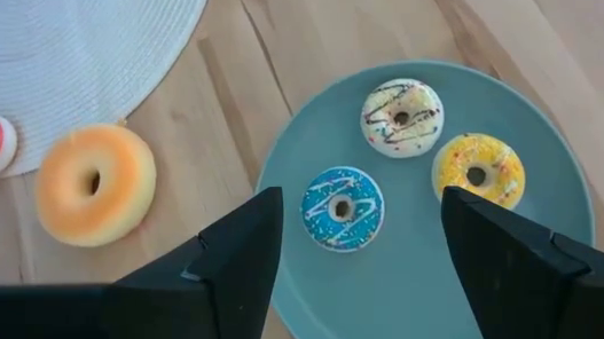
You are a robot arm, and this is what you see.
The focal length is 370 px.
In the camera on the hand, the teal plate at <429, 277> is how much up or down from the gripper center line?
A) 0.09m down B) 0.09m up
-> A
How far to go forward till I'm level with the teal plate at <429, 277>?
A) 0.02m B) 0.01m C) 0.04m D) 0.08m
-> D
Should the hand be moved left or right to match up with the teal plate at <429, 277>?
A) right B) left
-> A
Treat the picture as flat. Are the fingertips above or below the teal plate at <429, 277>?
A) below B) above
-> B
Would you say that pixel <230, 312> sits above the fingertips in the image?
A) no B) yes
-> A
